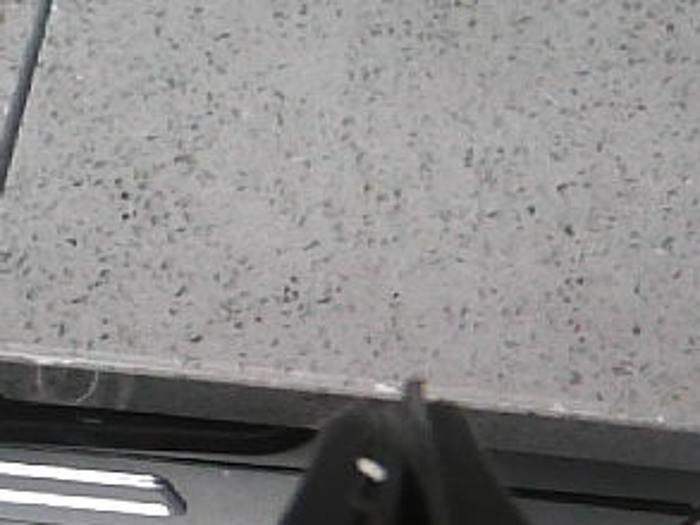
the depth at the surface at (608,165)?
1) 59.6cm 2) 28.7cm
Answer: 2)
Determine the additional camera distance of the surface at (529,3) over the surface at (646,421).
1) 4.1cm 2) 6.9cm
Answer: 1)
Of the surface at (651,75) and the surface at (390,454), is the latter farther from the camera?
1) Yes 2) No
Answer: 2)
What's the depth to the surface at (636,5)?
1) 30.5cm 2) 16.9cm
Answer: 1)
I want to know how far the surface at (390,454) is from the surface at (314,225).
1) 18.0cm 2) 25.3cm 3) 50.1cm 4) 35.6cm
Answer: 1)
At what distance from the camera does the surface at (314,225) appear?
1) 41.5cm 2) 61.2cm 3) 28.2cm 4) 19.1cm
Answer: 3)
What is the distance between the surface at (651,75) and the surface at (608,165), measured point to point? Measure in cm.
Answer: 2.9cm
